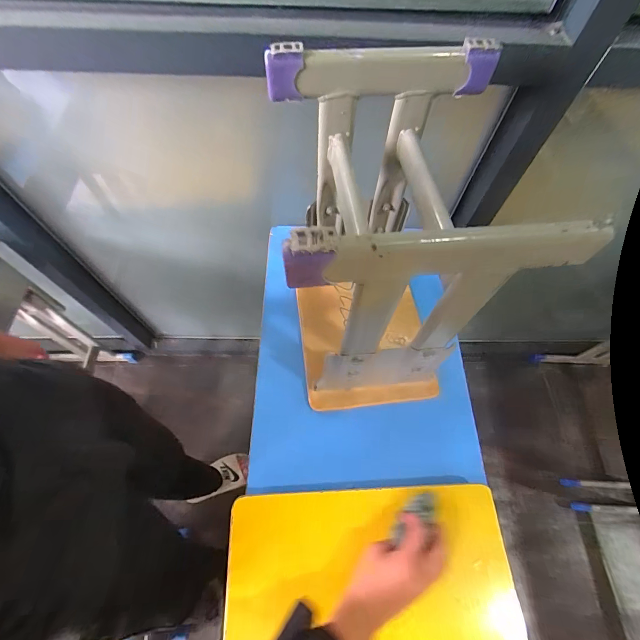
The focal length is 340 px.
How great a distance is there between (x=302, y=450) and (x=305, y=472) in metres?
0.036

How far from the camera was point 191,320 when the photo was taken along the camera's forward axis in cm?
124.3

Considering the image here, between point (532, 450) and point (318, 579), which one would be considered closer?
point (318, 579)

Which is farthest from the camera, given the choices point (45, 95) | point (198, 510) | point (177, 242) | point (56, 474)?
point (198, 510)

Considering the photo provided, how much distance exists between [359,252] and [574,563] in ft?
4.436

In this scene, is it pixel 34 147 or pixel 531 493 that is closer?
pixel 34 147

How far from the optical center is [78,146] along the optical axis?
2.005 ft

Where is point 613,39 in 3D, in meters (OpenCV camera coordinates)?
(0.359, -0.344, 0.412)

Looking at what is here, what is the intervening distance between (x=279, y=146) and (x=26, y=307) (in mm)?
907

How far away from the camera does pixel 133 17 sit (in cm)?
42.1

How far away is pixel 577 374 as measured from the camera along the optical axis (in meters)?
1.274

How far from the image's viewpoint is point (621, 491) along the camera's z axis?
1076 millimetres

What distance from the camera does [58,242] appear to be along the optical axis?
81.3 cm

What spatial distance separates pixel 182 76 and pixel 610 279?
4.761 ft

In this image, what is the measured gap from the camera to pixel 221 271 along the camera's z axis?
0.878m

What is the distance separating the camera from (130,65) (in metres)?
0.445

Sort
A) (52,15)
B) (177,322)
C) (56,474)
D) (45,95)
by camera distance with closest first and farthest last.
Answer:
(56,474) < (52,15) < (45,95) < (177,322)

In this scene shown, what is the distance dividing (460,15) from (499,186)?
27.4 cm

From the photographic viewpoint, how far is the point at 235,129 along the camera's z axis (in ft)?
1.790

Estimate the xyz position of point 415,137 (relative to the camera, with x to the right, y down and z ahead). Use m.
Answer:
(0.128, -0.246, 0.452)

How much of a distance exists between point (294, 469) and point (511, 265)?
17.85 inches

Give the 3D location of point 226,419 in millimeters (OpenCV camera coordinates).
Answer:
(-355, 377, 1269)

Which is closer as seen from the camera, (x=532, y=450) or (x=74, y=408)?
(x=74, y=408)
